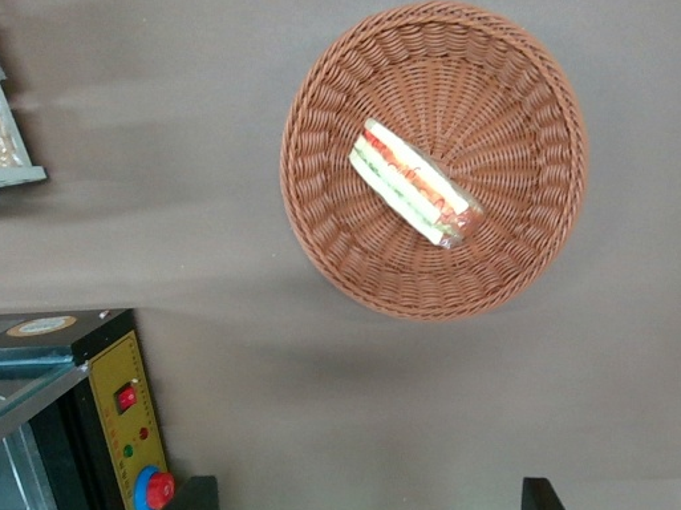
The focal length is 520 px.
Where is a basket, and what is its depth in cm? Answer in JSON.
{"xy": [449, 73], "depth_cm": 50.2}
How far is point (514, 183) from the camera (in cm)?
53.8
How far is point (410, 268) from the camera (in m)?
0.568
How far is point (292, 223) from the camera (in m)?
0.511
